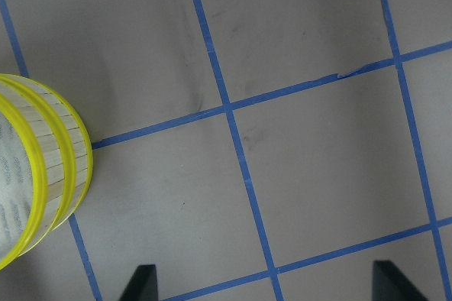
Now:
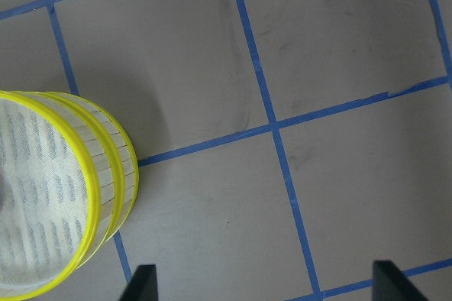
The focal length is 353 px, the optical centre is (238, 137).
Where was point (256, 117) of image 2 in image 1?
[209, 98]
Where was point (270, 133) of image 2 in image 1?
[224, 114]
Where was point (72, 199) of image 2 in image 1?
[20, 181]
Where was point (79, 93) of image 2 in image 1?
[28, 75]
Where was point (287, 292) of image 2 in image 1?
[243, 269]
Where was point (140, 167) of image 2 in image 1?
[94, 150]
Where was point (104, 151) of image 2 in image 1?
[52, 132]
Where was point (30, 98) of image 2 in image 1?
out of view
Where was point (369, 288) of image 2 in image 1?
[321, 262]
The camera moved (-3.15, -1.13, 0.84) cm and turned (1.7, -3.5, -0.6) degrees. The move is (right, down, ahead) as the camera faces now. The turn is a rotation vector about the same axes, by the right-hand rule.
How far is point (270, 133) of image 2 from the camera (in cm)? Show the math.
In image 1: (224, 114)
Lens distortion: small
Corrected for the turn = (224, 114) rotated by (-1.7, 3.5, 0.6) degrees = (246, 124)
Shift in x = 246 - 270 = -24 px
Pixels from centre = 246 - 238 = 8 px
Depth = (focal length * move right - pixels from centre * move ahead) / shift = (353 * (-3.15) - 8 * 0.84) / (-24) = (-1111.95 - 6.72) / (-24) = -1118.67 / (-24) = 46.6 cm
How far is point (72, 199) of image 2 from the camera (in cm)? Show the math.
In image 1: (20, 181)
Lens distortion: small
Corrected for the turn = (20, 181) rotated by (-1.7, 3.5, 0.6) degrees = (47, 188)
Shift in x = 47 - 72 = -25 px
Pixels from centre = 47 - 238 = -191 px
Depth = (focal length * move right - pixels from centre * move ahead) / shift = (353 * (-3.15) - (-191) * 0.84) / (-25) = (-1111.95 - (-160.44)) / (-25) = -951.51 / (-25) = 38.1 cm
